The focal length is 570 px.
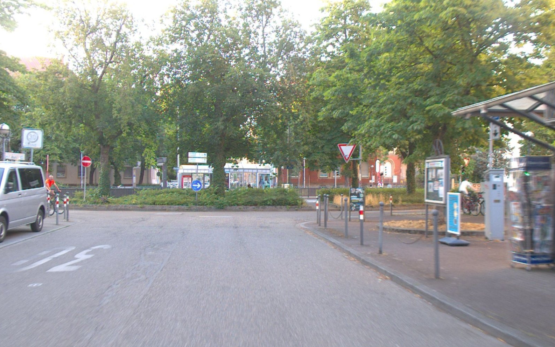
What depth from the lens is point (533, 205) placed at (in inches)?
373

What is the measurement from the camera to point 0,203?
14196 millimetres

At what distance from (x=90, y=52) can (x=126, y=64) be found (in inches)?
73.4

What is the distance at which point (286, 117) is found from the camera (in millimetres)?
34009

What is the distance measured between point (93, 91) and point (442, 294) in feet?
93.6

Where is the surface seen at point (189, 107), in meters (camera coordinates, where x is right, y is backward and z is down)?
(-5.39, -34.50, -3.82)

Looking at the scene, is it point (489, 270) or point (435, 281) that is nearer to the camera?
point (435, 281)

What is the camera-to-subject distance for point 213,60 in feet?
97.2

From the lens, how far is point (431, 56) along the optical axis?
17.6 meters

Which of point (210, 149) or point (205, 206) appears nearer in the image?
point (205, 206)

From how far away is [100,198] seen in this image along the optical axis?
33.5 metres

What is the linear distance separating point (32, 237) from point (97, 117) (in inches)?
741

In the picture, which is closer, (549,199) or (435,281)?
(435,281)

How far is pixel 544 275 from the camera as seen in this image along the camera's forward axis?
8.64m

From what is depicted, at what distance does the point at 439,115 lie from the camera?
14.3m

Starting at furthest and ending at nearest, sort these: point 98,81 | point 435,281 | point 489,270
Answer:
point 98,81 → point 489,270 → point 435,281

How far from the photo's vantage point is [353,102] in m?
19.0

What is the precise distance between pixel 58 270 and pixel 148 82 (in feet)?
91.1

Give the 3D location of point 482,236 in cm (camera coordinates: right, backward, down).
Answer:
(529, -1460, 157)

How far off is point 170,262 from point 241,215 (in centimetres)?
1436

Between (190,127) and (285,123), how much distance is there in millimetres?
5740

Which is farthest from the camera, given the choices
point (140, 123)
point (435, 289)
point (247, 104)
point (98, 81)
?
point (140, 123)

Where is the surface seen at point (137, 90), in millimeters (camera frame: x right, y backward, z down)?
(-8905, -35891, -5024)
